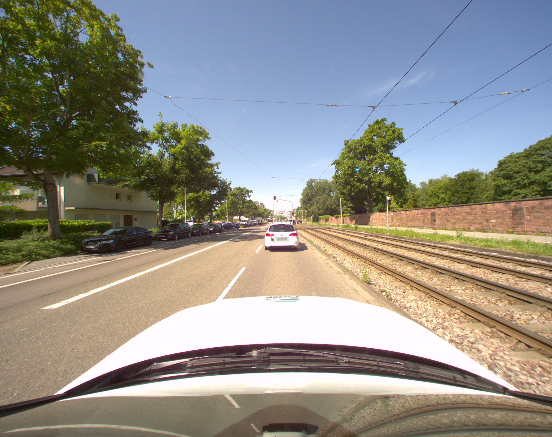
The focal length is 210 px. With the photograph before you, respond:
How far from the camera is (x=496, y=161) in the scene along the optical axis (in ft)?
163

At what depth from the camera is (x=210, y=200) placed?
32.2m

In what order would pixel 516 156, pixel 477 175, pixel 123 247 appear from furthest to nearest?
1. pixel 477 175
2. pixel 516 156
3. pixel 123 247

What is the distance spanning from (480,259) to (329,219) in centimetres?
5664

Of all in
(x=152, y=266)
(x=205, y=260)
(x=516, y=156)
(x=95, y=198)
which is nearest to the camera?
(x=152, y=266)

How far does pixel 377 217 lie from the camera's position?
103 ft

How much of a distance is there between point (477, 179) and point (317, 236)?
78120 mm

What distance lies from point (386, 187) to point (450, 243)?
21129mm

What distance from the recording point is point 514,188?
153ft

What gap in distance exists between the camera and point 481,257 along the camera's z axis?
7.66m

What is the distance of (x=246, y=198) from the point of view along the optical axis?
65.1 metres

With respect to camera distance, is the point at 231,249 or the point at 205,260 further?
the point at 231,249

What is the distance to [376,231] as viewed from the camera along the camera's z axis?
19.0 meters

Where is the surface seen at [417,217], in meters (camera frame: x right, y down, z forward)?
(14.61, 0.03, 21.94)

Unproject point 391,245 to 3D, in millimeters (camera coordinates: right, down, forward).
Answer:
(6232, 1558, 11498)

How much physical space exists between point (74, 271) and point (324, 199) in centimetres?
7632

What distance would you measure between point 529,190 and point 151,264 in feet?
215

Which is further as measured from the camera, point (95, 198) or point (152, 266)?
point (95, 198)

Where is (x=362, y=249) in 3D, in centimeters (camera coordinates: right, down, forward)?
(418, 163, 1041)

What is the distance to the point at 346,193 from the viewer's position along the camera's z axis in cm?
3448

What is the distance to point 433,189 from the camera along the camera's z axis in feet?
257

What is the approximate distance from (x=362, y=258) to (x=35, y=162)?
18076 mm

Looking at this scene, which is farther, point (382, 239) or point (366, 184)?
point (366, 184)
